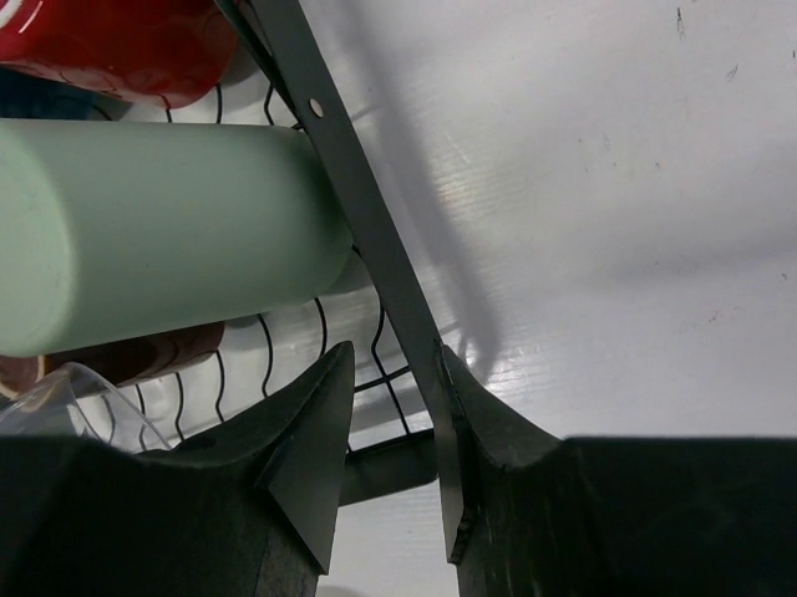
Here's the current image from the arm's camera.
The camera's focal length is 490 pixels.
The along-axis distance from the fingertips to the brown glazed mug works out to 3.2 cm.
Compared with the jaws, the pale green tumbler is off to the left.
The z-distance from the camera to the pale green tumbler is 12.7 cm.
